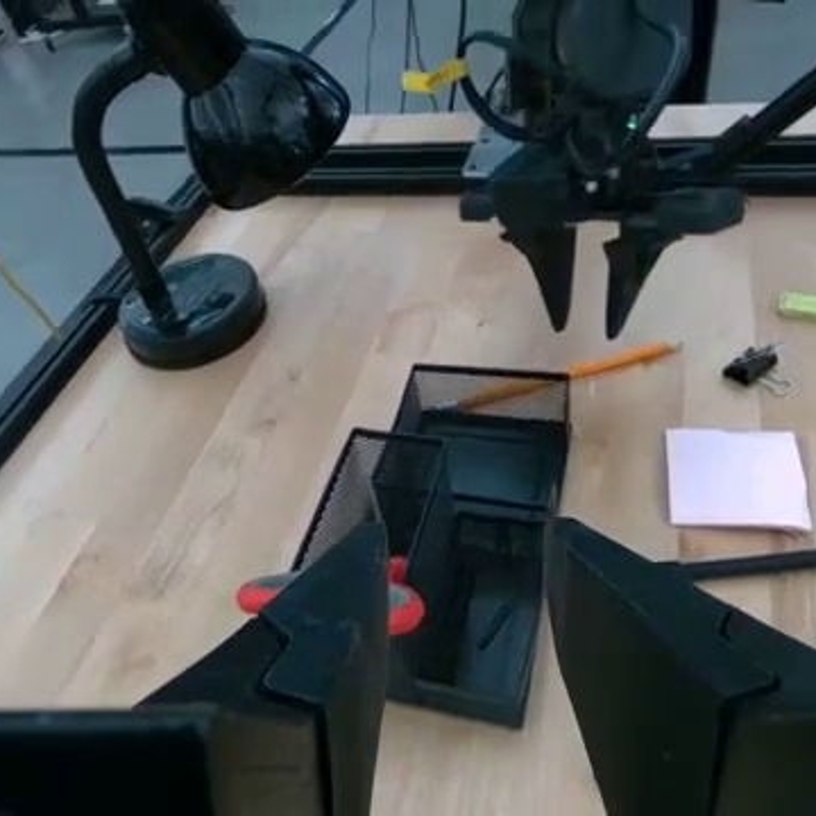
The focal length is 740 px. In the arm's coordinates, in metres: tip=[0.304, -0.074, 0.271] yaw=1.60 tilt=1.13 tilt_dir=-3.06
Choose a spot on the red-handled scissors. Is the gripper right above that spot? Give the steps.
Red-handled scissors: at (413, 610)
Going straight down, the gripper lands: below the picture
Error right in the picture ≈ -0.020 m
Error up in the picture ≈ 0.079 m
Picture right, in the arm's axes = (cos(yaw), sin(yaw)) = (cos(1.60), sin(1.60)) = (-0.029, 1.000)
Picture up, in the arm's axes = (-sin(yaw), cos(yaw)) = (-1.000, -0.029)
Move = error right · picture right + error up · picture up = -0.020 · (-0.029, 1.000) + 0.079 · (-1.000, -0.029) = (-0.078, -0.022) m
Goal = tip + move = (0.304, -0.074) + (-0.078, -0.022) = (0.226, -0.096) m
Length of the move = √((-0.078)² + (-0.022)²) = 0.081 m
Lined up (within 0.02 m)? 0.081 ≥ 0.02, so no
